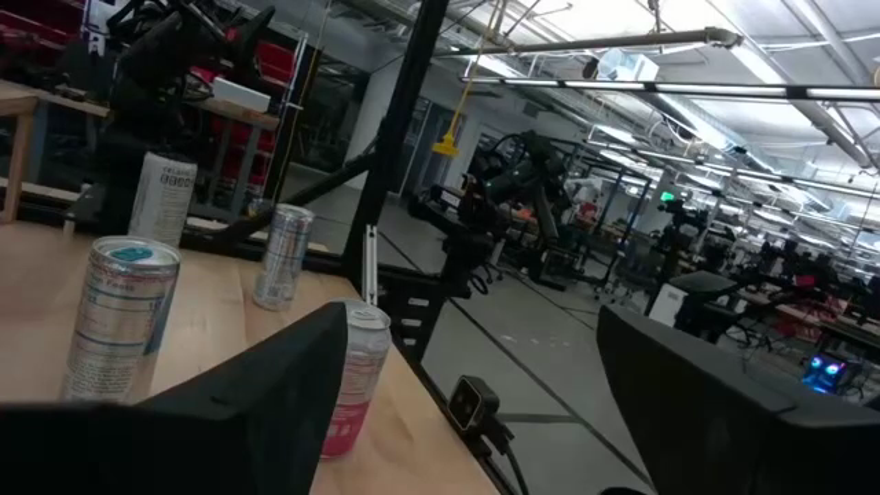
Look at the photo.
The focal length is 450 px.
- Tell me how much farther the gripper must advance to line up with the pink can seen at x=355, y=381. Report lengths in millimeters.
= 198
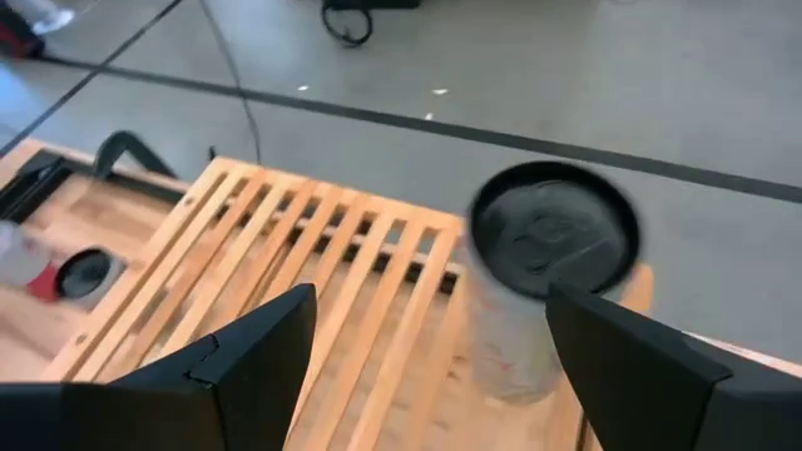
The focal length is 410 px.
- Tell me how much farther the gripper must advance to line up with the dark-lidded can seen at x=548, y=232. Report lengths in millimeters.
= 28
